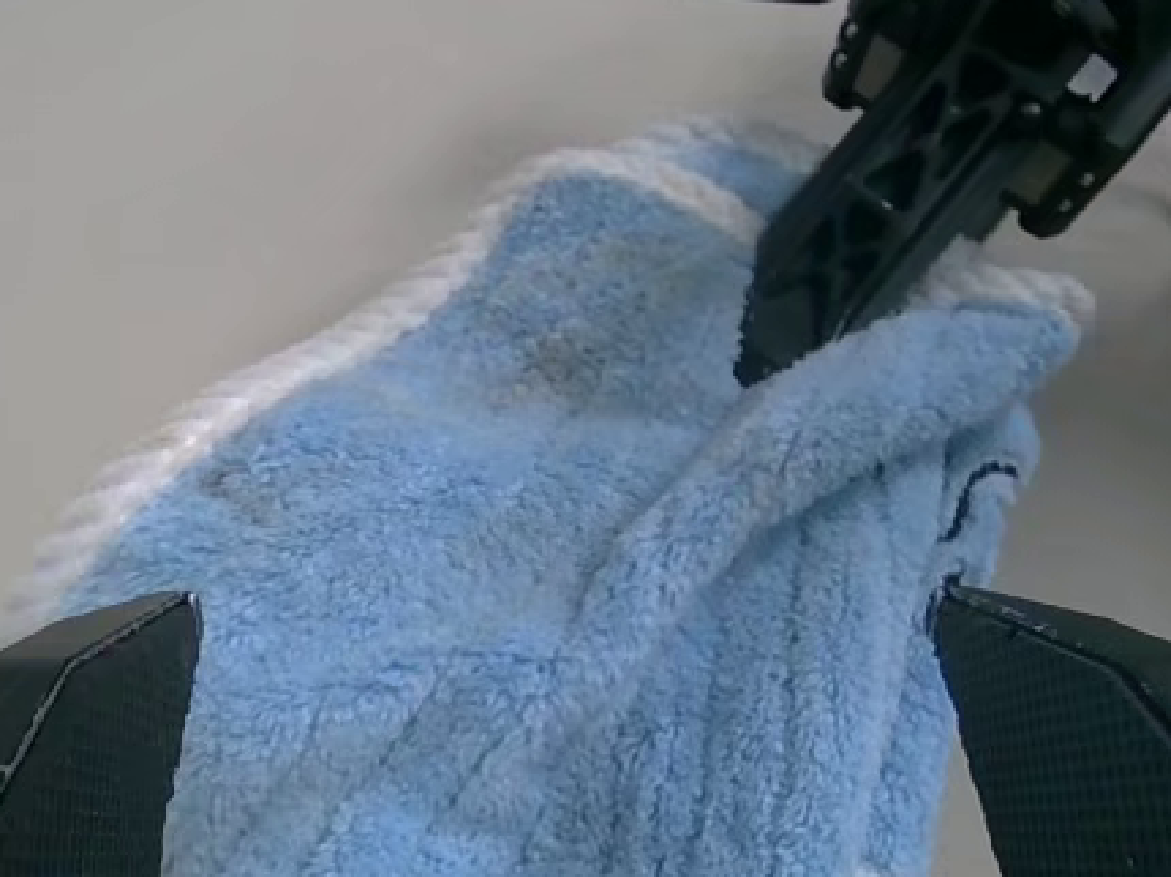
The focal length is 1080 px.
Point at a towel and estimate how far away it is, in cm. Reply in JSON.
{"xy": [567, 739], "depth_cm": 14.7}
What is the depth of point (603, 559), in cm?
16.5
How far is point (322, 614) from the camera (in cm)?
16.0
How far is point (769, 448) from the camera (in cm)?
16.0
